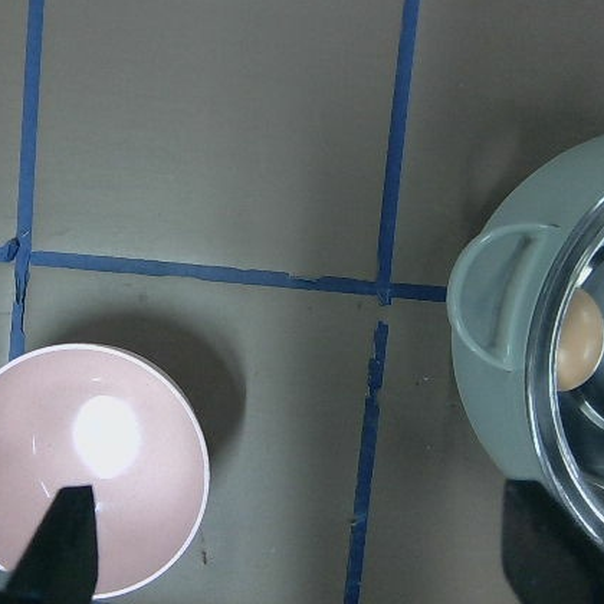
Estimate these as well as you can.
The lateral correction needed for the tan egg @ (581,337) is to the right.
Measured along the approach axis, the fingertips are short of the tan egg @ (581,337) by 202 mm.
